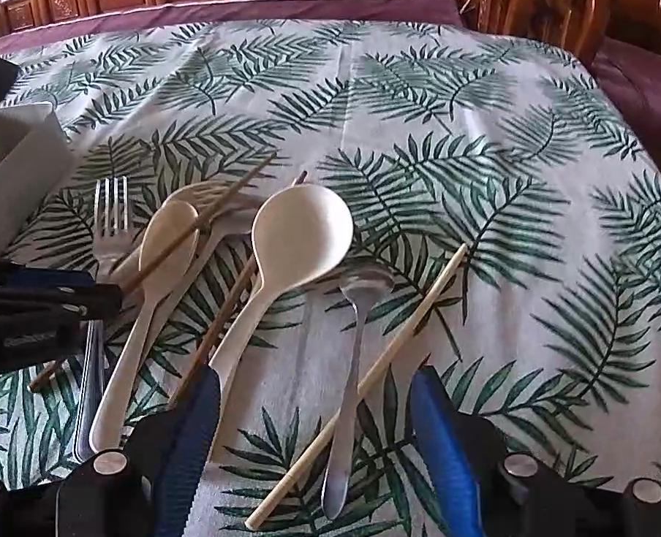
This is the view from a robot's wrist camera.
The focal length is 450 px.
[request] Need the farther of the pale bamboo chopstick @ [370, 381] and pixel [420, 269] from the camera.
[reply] Pixel [420, 269]
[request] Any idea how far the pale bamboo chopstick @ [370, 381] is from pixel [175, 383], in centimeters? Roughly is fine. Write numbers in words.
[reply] Nine centimetres
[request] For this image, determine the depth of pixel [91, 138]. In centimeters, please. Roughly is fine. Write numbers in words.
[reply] Thirty-six centimetres
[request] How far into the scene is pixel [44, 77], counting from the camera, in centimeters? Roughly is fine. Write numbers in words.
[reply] Forty-nine centimetres
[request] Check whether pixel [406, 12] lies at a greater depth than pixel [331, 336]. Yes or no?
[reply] Yes
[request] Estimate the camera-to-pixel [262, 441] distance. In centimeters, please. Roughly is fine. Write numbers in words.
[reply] Nineteen centimetres
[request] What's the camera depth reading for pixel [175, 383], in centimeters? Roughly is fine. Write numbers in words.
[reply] Twenty-one centimetres
